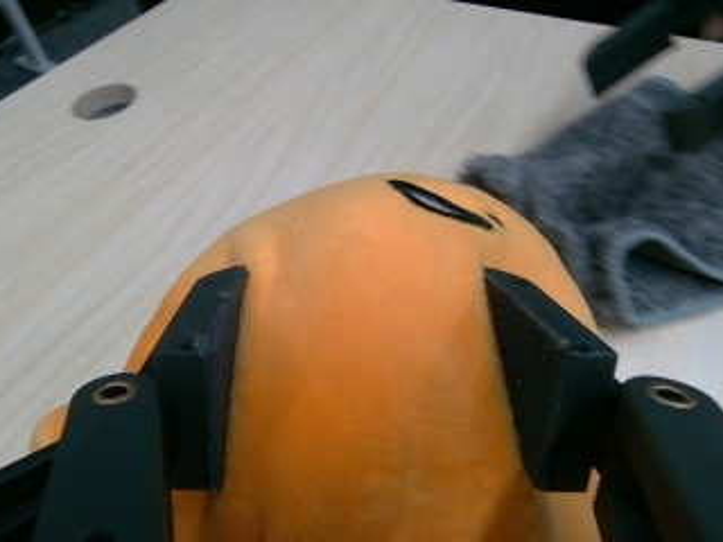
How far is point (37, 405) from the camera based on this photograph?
0.670 ft

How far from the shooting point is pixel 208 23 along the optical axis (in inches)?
16.85

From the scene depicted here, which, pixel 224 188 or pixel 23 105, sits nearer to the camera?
pixel 224 188

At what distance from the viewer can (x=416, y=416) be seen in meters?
0.087

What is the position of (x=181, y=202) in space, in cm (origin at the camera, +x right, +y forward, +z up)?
(-10.7, 28.3, 4.1)

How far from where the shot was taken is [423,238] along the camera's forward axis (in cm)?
10.8

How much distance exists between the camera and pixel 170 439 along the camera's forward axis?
0.069 m

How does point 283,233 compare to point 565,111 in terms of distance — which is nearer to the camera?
point 283,233

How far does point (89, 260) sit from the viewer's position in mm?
257

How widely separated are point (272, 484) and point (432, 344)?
0.123 ft

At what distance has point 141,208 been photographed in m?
0.281

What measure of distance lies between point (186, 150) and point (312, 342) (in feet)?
0.870

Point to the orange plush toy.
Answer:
(369, 373)

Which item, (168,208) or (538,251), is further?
(168,208)

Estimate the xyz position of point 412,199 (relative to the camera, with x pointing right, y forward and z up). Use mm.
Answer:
(12, 125, 18)

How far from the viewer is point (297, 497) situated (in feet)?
0.273

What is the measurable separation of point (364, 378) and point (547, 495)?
3.6cm

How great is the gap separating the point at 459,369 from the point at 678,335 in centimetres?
17.7
